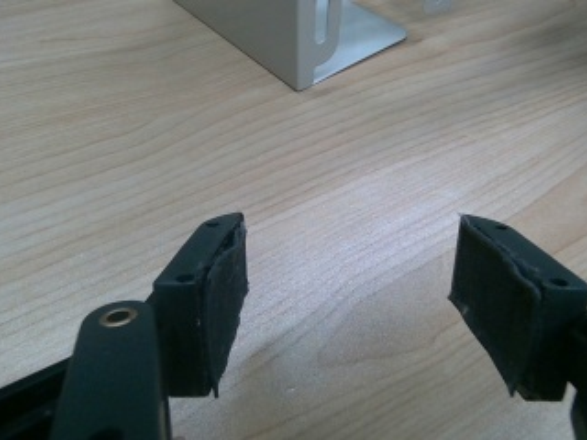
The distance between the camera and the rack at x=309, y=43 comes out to 18.1 cm.
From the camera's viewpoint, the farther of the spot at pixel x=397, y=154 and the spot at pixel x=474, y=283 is the spot at pixel x=397, y=154.
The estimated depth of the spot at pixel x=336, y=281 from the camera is 13.0 cm.
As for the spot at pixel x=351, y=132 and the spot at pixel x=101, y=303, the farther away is the spot at pixel x=351, y=132.
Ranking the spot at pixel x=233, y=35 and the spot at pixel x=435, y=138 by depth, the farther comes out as the spot at pixel x=233, y=35.
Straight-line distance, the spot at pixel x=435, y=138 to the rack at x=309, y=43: 7.2 cm.
